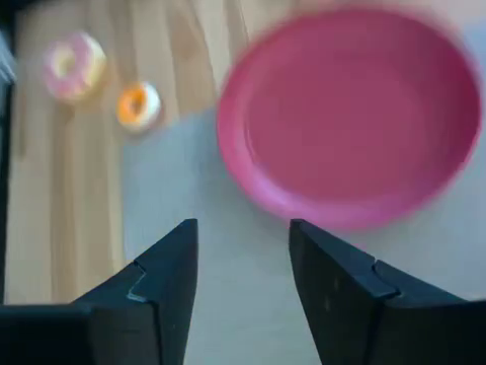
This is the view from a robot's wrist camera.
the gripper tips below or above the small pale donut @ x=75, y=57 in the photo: below
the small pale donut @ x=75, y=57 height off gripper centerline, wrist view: up 5.8 cm
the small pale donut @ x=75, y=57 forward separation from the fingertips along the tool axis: 30.4 cm
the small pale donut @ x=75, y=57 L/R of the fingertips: left
